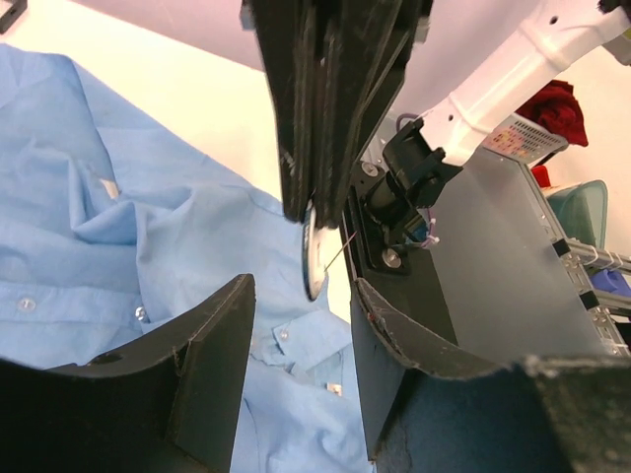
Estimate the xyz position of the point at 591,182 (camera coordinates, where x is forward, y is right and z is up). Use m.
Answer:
(1.025, 0.743, 0.156)

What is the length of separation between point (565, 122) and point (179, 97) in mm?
770

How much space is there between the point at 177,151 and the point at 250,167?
94mm

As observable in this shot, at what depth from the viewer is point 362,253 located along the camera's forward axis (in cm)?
50.9

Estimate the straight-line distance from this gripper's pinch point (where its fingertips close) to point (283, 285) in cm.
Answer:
24.2

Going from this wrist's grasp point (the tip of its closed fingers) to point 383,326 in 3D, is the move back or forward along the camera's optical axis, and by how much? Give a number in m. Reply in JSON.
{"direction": "back", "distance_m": 0.055}

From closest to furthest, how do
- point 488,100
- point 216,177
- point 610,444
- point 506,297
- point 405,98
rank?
1. point 610,444
2. point 488,100
3. point 216,177
4. point 506,297
5. point 405,98

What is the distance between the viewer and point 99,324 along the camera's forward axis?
30.6 centimetres

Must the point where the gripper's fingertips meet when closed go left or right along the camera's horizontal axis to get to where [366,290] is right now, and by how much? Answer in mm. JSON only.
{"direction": "right", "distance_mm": 22}

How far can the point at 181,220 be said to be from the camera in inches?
12.03

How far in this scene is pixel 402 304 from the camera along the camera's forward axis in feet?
1.630

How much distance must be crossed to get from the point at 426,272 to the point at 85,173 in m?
0.434

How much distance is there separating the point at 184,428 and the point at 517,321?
2.062 ft

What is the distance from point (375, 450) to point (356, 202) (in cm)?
47.6

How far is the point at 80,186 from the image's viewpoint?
33.0cm

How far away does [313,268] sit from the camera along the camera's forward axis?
0.466ft

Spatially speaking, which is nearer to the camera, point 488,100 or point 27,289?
point 27,289

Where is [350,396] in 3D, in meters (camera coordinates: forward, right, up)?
(0.391, 0.037, -0.157)

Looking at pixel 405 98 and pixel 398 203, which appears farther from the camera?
pixel 405 98

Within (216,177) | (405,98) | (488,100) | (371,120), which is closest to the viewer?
(371,120)

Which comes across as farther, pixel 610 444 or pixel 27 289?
pixel 27 289

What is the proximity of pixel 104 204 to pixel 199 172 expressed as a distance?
129mm

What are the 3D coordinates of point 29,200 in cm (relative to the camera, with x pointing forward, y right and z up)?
(33.0, -24.5, 3.5)

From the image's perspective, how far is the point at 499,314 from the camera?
0.586m

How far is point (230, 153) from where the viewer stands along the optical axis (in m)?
0.495

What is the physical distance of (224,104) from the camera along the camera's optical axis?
540 millimetres

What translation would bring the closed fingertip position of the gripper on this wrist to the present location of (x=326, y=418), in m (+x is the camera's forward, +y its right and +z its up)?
(0.114, 0.014, -0.104)
